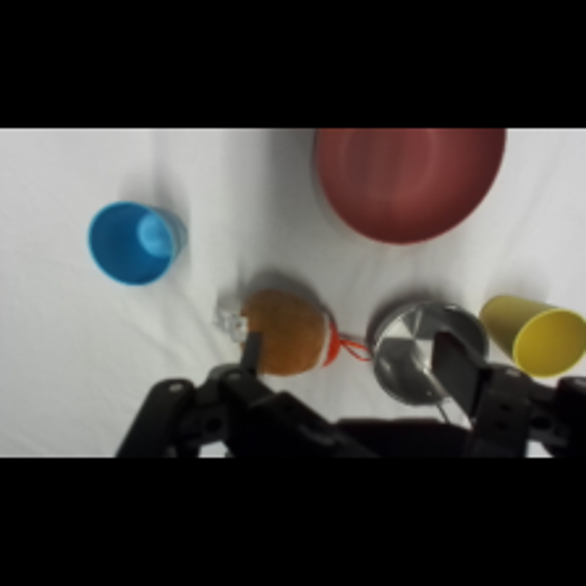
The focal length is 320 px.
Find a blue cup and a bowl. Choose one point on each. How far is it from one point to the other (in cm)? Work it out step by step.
Blue cup: pixel (134, 241), depth ≈ 36.4 cm
Bowl: pixel (409, 181), depth ≈ 35.8 cm
Offset in the image plane ≈ 32.1 cm
Depth offset = 36.4 − 35.8 = 0.6 cm
Total distance = √(offset in the image plane² + depth offset²) = √(32.1² + 0.6²) = 32.1 cm
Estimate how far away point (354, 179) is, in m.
0.36
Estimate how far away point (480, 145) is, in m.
0.31
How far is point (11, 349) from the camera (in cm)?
41.5
